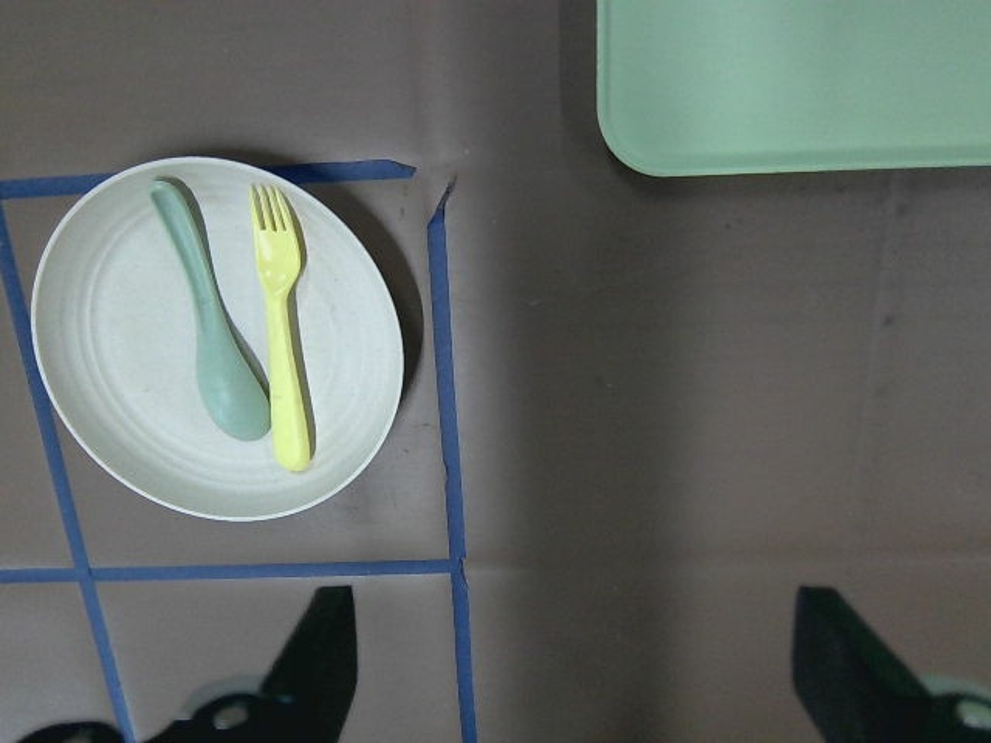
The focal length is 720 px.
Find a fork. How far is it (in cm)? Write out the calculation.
Position in the image: (276, 243)
Edge pixels: (271, 186), (298, 471)
Span in pixels = sqrt((298 - 271)^2 + (471 - 186)^2) = 286 px
Physical span: about 15.8 cm
Distance = focal length * physical span / span in pixels = 720 * 15.8 / 286 = 39.8 cm
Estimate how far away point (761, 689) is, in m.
0.468
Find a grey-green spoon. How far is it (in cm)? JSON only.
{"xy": [236, 401], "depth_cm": 40.6}
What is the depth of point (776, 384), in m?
0.408
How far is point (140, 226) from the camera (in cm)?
38.1
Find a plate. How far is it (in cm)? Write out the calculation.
Position in the image: (112, 301)
Edge pixels: (78, 201), (354, 477)
Span in pixels = sqrt((354 - 78)^2 + (477 - 201)^2) = 390 px
Physical span: about 20.1 cm
Distance = focal length * physical span / span in pixels = 720 * 20.1 / 390 = 37.1 cm
